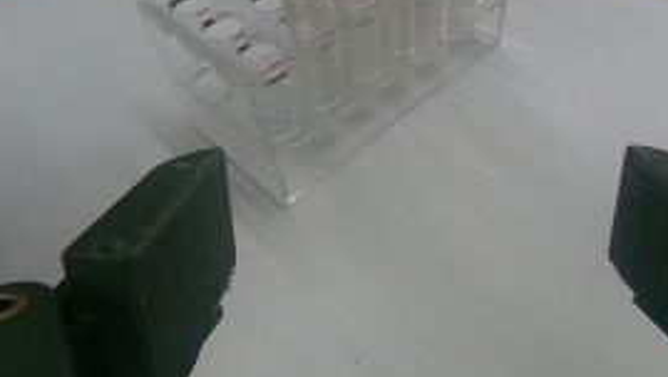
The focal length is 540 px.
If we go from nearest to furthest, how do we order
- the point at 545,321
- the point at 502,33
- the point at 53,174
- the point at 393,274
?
the point at 545,321, the point at 393,274, the point at 53,174, the point at 502,33

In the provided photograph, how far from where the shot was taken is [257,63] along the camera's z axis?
20.1cm

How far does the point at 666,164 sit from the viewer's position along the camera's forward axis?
85 millimetres

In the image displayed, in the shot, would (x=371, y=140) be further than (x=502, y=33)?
No

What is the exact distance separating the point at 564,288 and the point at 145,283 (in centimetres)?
17.7

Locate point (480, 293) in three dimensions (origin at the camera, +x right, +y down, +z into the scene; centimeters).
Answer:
(5.8, 4.2, 20.8)

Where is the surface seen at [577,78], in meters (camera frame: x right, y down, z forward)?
(0.128, -0.058, 0.273)

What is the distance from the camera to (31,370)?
6.0 cm

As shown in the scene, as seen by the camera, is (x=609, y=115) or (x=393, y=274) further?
(x=609, y=115)

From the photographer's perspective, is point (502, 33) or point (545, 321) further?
point (502, 33)

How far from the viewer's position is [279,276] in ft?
0.738

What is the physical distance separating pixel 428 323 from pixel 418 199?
59 millimetres

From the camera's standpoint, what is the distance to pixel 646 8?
0.300 metres

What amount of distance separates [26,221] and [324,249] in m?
0.140

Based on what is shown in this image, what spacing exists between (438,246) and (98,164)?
0.172m

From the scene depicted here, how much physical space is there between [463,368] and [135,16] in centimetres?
29.5

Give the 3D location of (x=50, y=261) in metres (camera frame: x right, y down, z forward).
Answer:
(-0.121, 0.032, 0.245)

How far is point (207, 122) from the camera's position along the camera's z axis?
0.268 meters

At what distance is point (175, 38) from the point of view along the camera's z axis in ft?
0.735

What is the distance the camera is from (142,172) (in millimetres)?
271

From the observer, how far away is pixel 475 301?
0.206 meters

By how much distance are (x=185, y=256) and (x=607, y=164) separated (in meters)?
0.214

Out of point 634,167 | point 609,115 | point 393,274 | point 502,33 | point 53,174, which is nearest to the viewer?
point 634,167
